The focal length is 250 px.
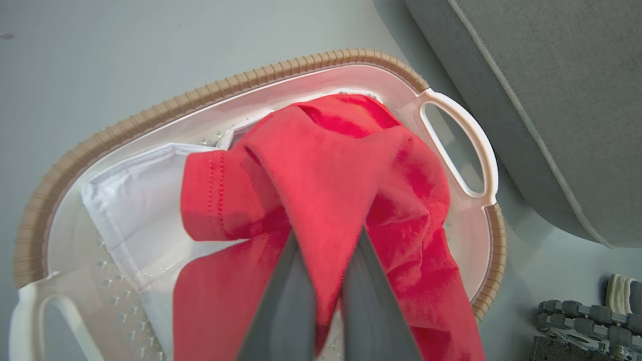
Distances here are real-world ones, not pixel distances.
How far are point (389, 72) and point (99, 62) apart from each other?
333 mm

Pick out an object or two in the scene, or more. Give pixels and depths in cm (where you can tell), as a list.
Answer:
- plain white sheet [135,200]
- bright red fabric [321,175]
- grey upholstered seat [551,99]: 28.6 cm

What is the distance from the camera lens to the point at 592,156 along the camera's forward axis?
0.911ft

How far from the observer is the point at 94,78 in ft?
0.89

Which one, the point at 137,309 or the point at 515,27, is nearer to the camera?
the point at 137,309

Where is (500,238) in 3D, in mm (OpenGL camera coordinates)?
(156, -59, -213)

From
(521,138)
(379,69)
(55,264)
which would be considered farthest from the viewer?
(521,138)

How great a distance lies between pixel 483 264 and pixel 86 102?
0.44 m

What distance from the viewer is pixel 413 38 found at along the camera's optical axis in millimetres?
450

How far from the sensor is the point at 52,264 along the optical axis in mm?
114

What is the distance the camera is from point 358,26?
16.34 inches

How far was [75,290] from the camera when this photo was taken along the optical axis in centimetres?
12.2

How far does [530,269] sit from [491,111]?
0.29 m

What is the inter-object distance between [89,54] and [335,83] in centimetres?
30.2

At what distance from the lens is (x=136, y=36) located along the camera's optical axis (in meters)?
0.30

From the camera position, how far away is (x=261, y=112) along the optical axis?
0.19 metres

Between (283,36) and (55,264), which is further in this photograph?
(283,36)

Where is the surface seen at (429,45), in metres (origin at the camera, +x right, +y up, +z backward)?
(0.200, 0.240, -0.458)
